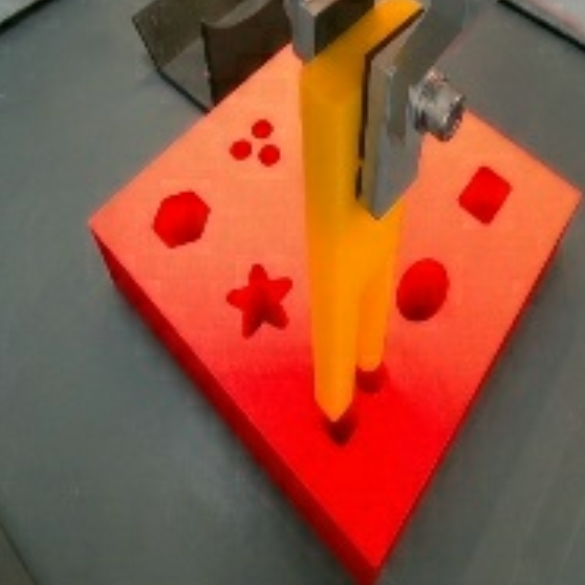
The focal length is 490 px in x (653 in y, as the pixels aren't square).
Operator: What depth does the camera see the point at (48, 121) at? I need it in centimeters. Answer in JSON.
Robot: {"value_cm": 43.1}
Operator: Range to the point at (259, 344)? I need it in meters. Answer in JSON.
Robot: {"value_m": 0.275}
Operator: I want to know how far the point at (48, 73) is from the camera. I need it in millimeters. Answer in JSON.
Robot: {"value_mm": 458}
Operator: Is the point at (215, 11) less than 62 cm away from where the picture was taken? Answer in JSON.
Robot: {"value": true}
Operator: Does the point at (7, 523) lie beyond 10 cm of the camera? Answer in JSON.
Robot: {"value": true}
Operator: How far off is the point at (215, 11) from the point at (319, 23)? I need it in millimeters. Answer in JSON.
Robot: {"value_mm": 394}
